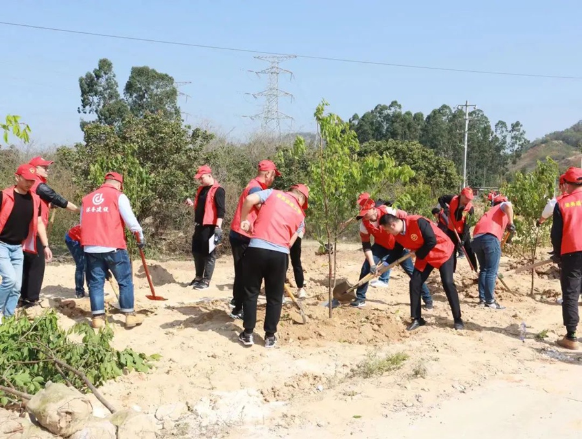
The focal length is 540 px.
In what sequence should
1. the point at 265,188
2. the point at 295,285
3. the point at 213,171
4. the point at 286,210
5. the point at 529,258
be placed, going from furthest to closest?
the point at 213,171 > the point at 529,258 > the point at 295,285 > the point at 265,188 > the point at 286,210

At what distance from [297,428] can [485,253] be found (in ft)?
14.5

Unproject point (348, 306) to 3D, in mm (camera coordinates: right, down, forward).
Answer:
(772, 1160, 7230)

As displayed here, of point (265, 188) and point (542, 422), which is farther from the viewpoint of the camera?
point (265, 188)

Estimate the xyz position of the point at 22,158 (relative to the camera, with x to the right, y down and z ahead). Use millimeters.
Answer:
(-8853, -1992, 17859)

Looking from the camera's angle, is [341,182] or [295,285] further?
[295,285]

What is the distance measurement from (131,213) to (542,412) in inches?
172

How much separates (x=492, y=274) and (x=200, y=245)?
427 centimetres

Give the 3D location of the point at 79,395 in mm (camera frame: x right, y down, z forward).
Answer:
(-1537, 1279, 3934)

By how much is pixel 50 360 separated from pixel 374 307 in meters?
4.26

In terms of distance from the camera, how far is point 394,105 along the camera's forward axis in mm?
50594

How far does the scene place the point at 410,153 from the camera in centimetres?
2912

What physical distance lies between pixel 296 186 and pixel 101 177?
132 inches

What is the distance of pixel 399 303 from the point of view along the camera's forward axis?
786 centimetres

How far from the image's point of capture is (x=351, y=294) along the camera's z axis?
759 cm

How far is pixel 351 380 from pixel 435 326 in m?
2.06

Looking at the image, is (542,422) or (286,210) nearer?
(542,422)

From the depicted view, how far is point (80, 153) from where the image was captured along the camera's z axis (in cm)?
1132

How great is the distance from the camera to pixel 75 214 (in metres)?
11.9

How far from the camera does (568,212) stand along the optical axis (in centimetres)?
577

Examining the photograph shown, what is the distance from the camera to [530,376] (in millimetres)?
4973

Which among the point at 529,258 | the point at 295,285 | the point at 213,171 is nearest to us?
the point at 295,285

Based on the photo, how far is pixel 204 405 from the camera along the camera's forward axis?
4449mm
